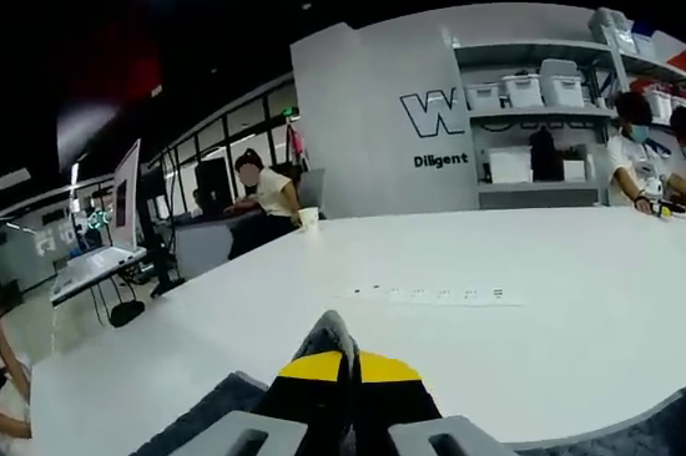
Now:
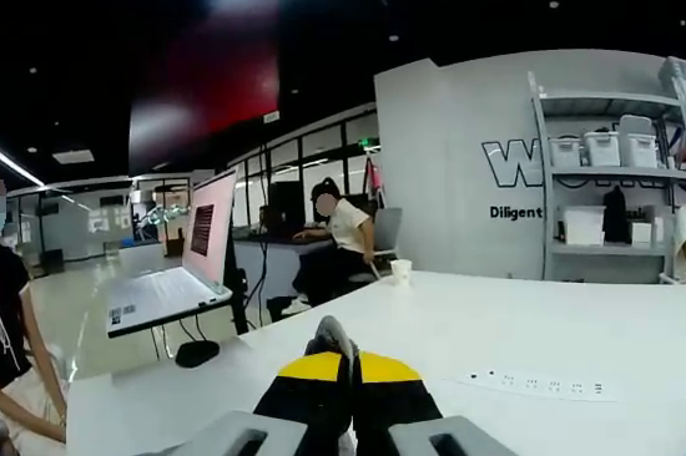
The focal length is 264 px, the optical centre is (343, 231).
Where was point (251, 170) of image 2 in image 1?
[181, 157]
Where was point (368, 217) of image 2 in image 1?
[290, 180]
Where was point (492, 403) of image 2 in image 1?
[373, 311]
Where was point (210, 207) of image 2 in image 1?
[124, 182]
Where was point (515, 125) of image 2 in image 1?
[434, 78]
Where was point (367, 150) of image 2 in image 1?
[289, 119]
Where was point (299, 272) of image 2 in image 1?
[233, 245]
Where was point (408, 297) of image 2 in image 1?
[316, 239]
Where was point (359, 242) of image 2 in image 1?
[285, 206]
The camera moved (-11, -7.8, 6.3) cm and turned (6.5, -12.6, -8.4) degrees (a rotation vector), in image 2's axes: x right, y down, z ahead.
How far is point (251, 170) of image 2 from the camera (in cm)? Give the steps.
Same point in image 1: (181, 157)
Lens distortion: too large to triangulate
Depth ≈ 527.9 cm
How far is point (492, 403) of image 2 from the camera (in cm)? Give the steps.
Same point in image 1: (373, 311)
Lens distortion: too large to triangulate
Depth ≈ 26.9 cm
